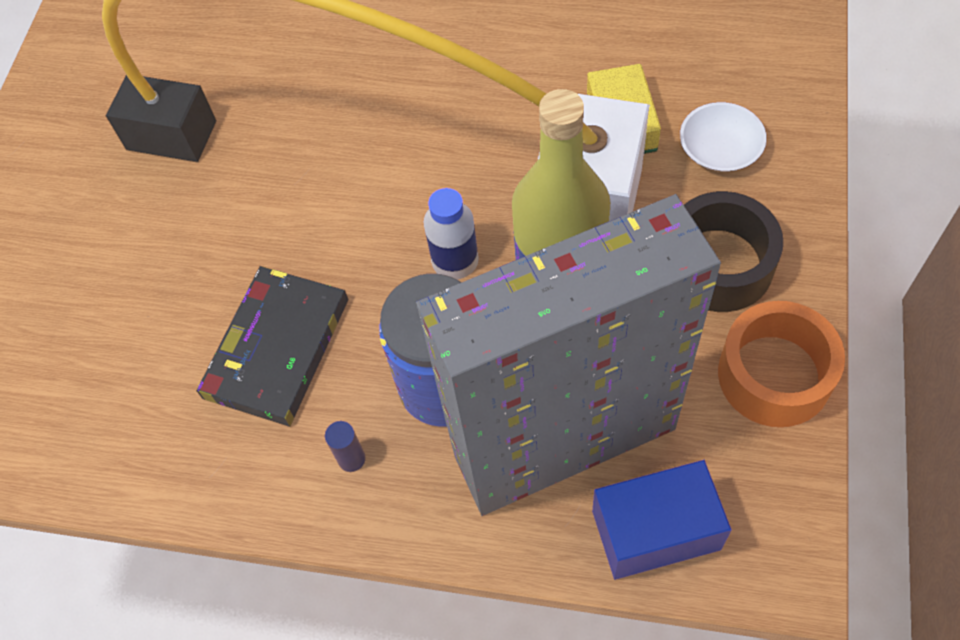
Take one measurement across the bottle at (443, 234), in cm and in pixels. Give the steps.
Physical span ≈ 4.3 cm
Edge pixels: (426, 237), (474, 230)
Apparent span = √((474 − 426)² + (237 − 230)²) = 49 px
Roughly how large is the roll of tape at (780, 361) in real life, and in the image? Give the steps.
Physical span ≈ 11.0 cm
Edge pixels: (751, 420), (808, 307)
Apparent span = √((808 − 751)² + (420 − 307)²) = 127 px
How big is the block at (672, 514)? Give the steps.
Physical span ≈ 9.8 cm
Edge pixels: (600, 535), (720, 502)
Apparent span = √((720 − 600)² + (535 − 502)²) = 124 px
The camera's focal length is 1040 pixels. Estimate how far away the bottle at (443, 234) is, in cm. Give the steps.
Depth = focal length × physical span / apparent span = 1040 × 4.3 / 49 = 91.3 cm
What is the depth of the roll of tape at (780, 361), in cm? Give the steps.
Depth = focal length × physical span / apparent span = 1040 × 11.0 / 127 = 90.1 cm
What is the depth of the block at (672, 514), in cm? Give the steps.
Depth = focal length × physical span / apparent span = 1040 × 9.8 / 124 = 82.2 cm
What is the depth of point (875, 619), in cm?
149.3
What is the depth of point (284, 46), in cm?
114.2
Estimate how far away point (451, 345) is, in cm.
63.8
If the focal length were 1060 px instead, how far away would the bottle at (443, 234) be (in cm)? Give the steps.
Depth = focal length × physical span / apparent span = 1060 × 4.3 / 49 = 93.0 cm
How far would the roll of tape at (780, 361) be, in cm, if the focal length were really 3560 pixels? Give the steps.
Depth = focal length × physical span / apparent span = 3560 × 11.0 / 127 = 308.3 cm
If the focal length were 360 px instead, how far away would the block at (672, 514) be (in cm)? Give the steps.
Depth = focal length × physical span / apparent span = 360 × 9.8 / 124 = 28.5 cm
